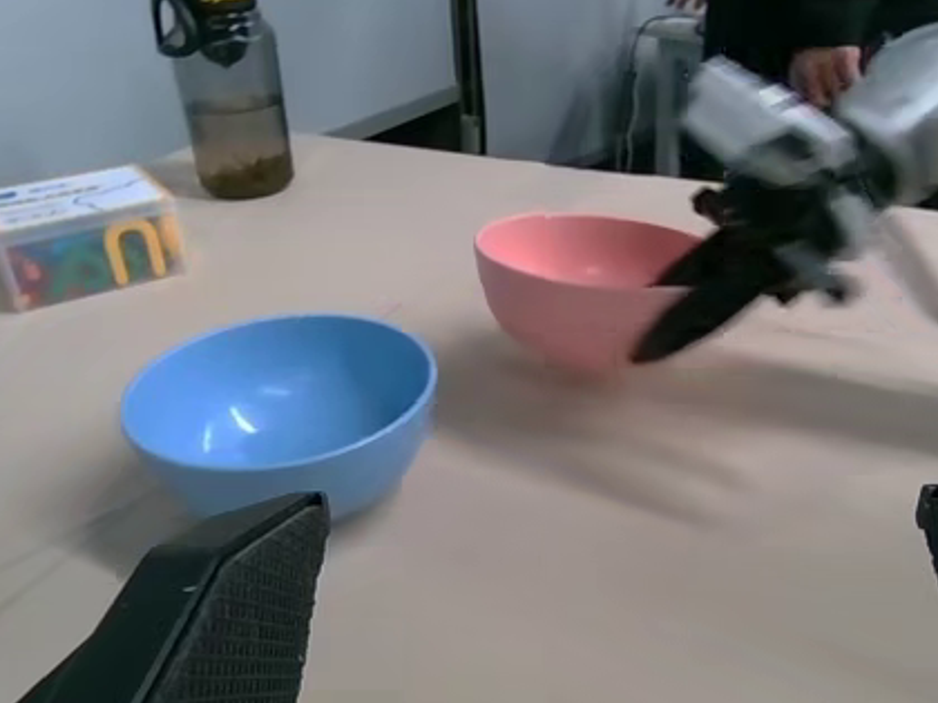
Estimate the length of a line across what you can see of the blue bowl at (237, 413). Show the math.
Physical size ≈ 12.4 cm
Opposite edges: (121, 412), (427, 417)
Apparent size = √((427 − 121)² + (417 − 412)²) = 306 px
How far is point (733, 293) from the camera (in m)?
0.386
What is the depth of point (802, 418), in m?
0.433
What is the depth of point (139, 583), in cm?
7.3
